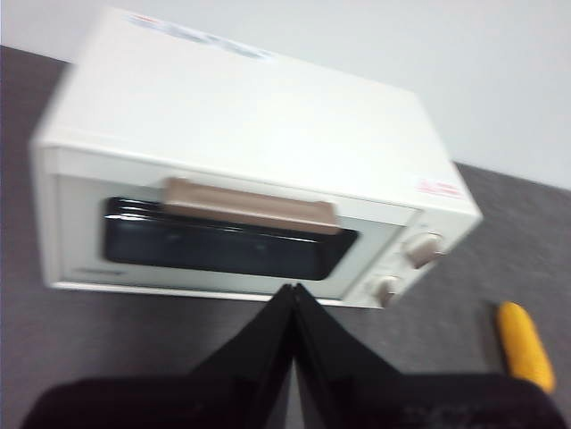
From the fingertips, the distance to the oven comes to 8.3 in.
